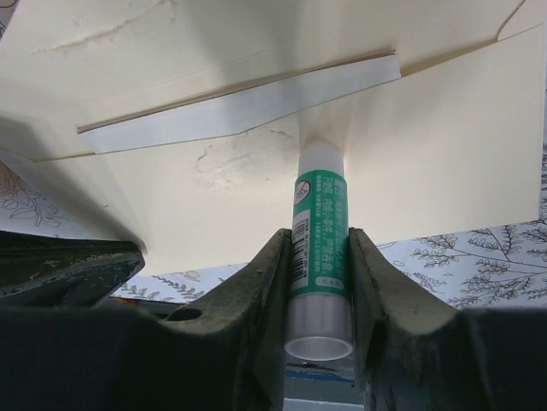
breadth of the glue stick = 1.7 cm
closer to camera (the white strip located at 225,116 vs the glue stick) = The glue stick
